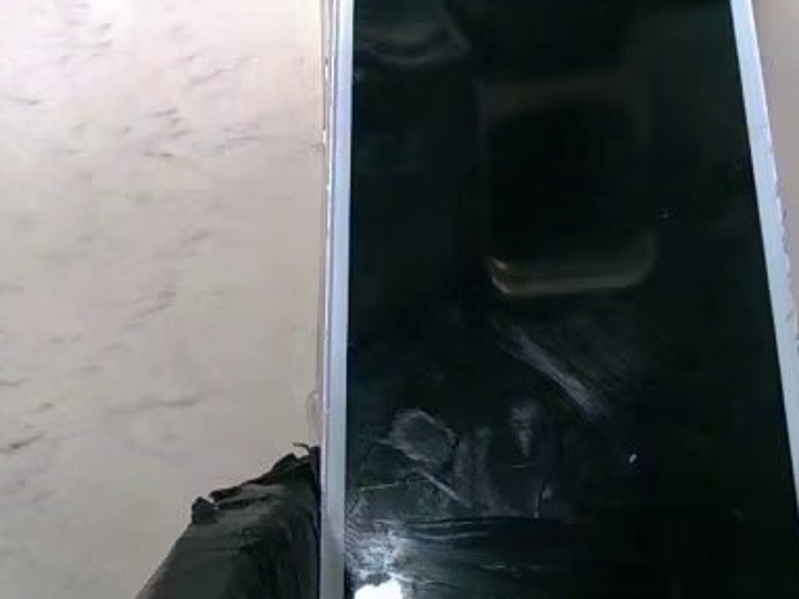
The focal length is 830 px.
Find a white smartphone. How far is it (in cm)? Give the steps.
Position in the image: (578, 570)
Opposite edges: (324, 354), (797, 354)
Size in the image = 797 − 324 = 473 px
Physical size ≈ 5.4 cm
Depth = focal length × physical size / size in the image = 830 × 5.4 / 473 = 9.5 cm
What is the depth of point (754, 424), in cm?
9.1
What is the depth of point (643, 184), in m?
0.10
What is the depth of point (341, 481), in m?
0.09
